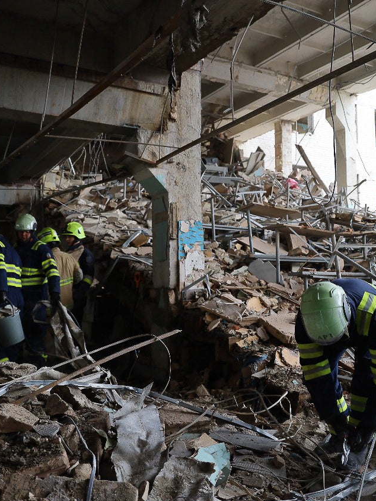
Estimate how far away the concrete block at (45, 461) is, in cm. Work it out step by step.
Edge pixels: (22, 473), (59, 439)
Real span ≈ 27.7 cm
Span in pixels = √((59 − 22)² + (473 − 439)²) = 50 px
Focal length ≈ 510 px
Distance from the camera = focal length × real span ÷ span in pixels = 510 × 27.7 ÷ 50 = 282.5 cm
